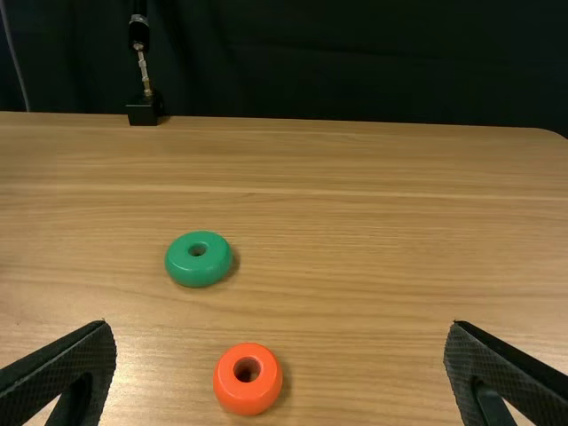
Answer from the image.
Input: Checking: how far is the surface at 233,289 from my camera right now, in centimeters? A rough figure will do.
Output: I'd estimate 29 cm.
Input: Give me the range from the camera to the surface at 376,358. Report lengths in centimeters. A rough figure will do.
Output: It's about 24 cm away.
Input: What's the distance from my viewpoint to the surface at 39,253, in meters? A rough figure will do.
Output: Roughly 0.32 m.
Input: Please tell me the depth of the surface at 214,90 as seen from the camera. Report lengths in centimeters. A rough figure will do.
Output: Somewhere near 70 cm.
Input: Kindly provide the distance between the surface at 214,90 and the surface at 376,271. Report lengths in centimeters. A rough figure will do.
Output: The distance is about 54 cm.
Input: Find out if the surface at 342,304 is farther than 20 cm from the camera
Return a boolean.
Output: true
